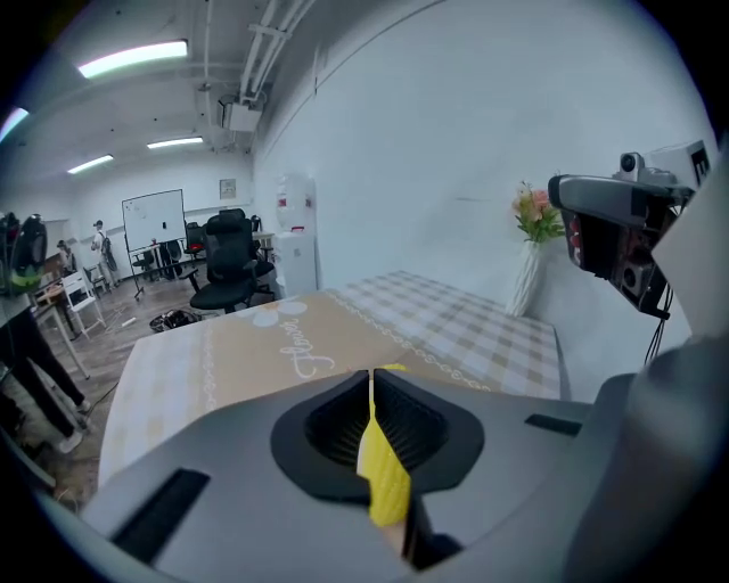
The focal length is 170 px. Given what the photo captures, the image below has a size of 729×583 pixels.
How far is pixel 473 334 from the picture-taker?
0.327 meters

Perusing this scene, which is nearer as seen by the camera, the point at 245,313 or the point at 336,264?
the point at 245,313

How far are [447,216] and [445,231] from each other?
53mm

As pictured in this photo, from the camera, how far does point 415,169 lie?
592 mm

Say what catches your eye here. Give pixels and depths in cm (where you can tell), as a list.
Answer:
- black office chair (228, 269): 140.2 cm
- whiteboard (154, 219)

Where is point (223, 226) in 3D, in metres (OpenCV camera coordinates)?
(-1.315, -0.575, 1.288)

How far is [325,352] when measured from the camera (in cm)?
28.1

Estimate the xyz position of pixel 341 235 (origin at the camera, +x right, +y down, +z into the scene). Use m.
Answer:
(-0.154, -0.342, 1.083)

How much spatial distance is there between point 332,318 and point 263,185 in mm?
3664

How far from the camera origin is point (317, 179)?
119.5 centimetres

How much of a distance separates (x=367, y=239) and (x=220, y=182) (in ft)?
17.047

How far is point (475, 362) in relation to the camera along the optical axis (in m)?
0.255

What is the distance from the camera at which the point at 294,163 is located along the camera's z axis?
58.89 inches

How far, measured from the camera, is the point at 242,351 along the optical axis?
0.262m

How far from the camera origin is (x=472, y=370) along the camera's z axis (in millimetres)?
239

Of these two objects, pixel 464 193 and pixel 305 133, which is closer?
pixel 464 193

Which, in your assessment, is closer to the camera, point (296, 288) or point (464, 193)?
point (464, 193)

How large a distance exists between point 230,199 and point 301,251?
14.588ft
